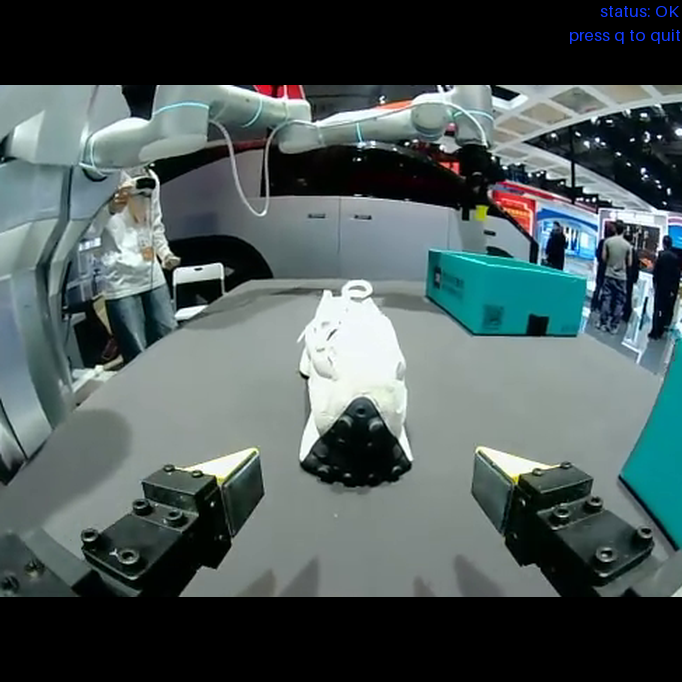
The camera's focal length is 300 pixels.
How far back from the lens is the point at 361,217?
Around 2.57 m
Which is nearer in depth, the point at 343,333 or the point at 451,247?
The point at 343,333
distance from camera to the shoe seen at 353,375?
Around 0.20 m
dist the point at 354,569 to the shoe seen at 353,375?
Around 0.13 m
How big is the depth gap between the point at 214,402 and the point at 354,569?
Around 0.18 m
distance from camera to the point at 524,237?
Around 2.60 m
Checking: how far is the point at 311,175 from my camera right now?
Around 2.47 m
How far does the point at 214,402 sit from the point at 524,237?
Around 3.32 m
